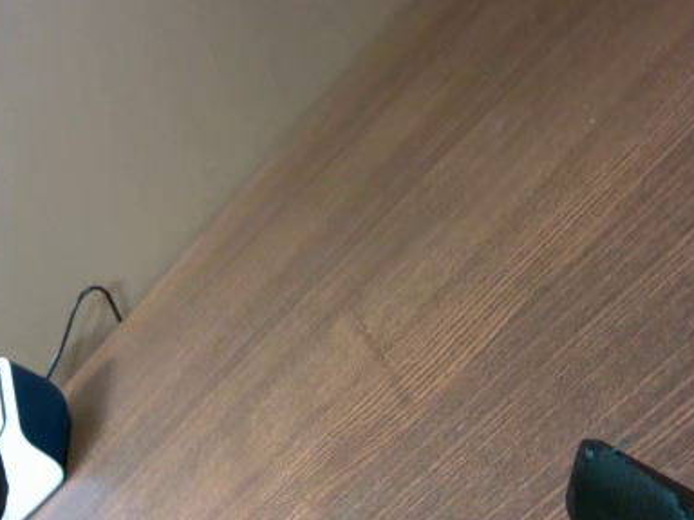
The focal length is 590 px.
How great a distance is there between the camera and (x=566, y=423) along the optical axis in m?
0.236

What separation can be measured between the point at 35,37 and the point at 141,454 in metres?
0.377

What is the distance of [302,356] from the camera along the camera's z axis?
0.369 m

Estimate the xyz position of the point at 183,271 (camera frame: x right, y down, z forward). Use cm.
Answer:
(-16.5, 1.2, 57.6)

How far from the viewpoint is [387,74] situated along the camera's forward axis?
0.529 meters

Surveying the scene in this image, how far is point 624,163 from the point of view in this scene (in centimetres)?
29.4

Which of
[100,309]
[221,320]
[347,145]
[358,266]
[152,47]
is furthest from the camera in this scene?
[100,309]

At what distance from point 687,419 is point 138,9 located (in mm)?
522

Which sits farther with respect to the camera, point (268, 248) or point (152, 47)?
point (152, 47)

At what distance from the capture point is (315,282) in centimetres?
40.8

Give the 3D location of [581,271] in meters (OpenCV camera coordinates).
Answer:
(0.103, 0.005, 0.273)

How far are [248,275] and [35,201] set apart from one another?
9.67 inches

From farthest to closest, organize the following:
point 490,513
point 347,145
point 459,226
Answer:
point 347,145
point 459,226
point 490,513

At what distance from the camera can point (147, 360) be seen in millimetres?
512

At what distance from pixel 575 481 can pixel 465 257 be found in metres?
0.234

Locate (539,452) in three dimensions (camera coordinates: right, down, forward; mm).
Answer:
(74, 74, 236)

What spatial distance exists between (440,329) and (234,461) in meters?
0.151

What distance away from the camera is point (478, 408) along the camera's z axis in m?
0.265

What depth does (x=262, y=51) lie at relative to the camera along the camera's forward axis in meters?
0.574

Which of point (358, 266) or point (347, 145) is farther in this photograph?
point (347, 145)

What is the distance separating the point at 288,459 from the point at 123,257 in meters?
0.362

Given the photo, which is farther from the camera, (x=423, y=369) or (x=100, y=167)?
(x=100, y=167)

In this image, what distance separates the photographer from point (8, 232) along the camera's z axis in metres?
0.550
